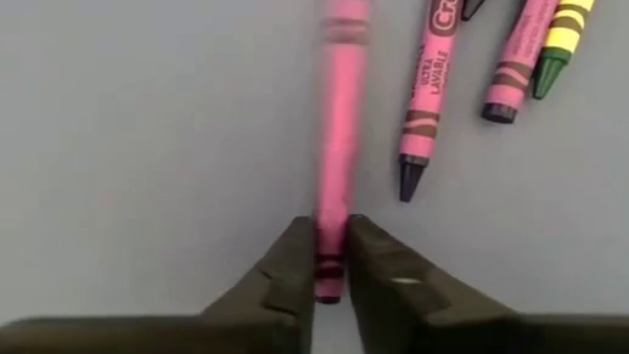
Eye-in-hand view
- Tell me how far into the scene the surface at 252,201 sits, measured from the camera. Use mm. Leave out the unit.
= 106
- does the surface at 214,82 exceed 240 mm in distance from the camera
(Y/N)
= N
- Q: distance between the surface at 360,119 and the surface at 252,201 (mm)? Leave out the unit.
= 36
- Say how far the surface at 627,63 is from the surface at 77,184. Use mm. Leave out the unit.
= 152
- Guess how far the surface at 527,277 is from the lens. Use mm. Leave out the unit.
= 110
